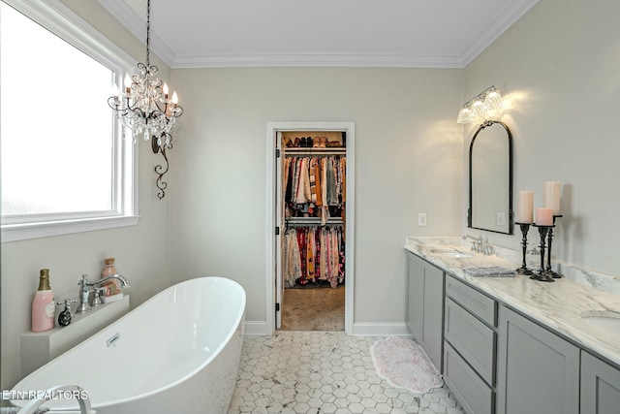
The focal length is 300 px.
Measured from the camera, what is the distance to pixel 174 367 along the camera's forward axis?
6.69ft

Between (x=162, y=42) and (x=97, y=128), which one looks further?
(x=162, y=42)

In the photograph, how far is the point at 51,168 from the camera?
5.56ft

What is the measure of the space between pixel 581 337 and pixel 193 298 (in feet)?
7.78

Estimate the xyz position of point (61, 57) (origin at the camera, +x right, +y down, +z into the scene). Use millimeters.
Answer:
(-1454, -873, 1749)

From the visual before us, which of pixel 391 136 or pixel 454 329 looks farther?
pixel 391 136

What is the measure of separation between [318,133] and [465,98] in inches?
81.8

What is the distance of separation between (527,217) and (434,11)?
5.09ft

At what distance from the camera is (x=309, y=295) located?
406 cm

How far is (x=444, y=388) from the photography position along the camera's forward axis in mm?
2092

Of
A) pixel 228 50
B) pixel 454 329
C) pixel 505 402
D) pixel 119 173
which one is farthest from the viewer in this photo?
pixel 228 50

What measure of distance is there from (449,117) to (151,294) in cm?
310

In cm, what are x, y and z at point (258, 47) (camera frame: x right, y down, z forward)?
(-46, -140, 263)

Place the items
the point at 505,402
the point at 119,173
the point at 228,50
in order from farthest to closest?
1. the point at 228,50
2. the point at 119,173
3. the point at 505,402

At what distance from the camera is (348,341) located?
274 centimetres

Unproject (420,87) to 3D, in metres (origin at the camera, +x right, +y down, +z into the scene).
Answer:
(1.04, -1.12, 2.81)

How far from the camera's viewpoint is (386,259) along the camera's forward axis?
2.85m

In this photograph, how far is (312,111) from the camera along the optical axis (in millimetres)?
2816

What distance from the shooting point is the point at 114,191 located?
220 centimetres

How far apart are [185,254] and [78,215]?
1.12 metres

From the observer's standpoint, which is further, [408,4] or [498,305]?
[408,4]

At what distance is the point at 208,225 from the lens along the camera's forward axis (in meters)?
2.85

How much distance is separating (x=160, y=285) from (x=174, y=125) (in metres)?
1.47
